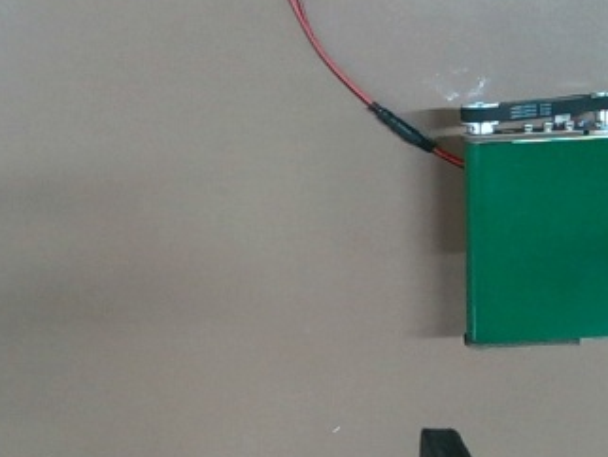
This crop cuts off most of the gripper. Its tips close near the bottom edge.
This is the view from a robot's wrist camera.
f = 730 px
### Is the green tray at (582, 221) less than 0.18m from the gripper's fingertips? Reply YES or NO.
NO.

